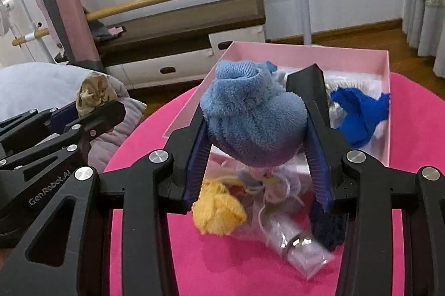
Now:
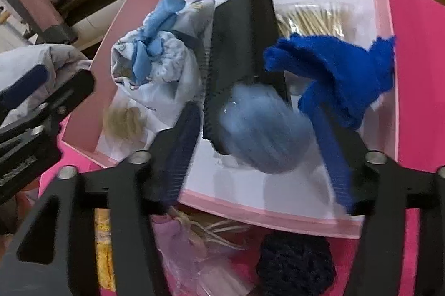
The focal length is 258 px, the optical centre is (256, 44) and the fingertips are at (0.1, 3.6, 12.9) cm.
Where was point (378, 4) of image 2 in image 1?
[384, 86]
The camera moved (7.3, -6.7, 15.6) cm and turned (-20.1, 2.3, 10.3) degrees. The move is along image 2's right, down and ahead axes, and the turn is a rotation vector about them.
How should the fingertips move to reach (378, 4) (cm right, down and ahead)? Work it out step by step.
Match in image 1: (384, 86)
Lens distortion: too large to triangulate
Estimated depth ≈ 22.2 cm
Right of the camera ≈ 11.5 cm
Down from the camera ≈ -3.7 cm
Offset = (right, down, depth) - fingertips = (11.5, -3.7, 22.2) - (0.1, 3.6, 12.9) = (11.4, -7.3, 9.3) cm
Would the fingertips close on that exact spot? no
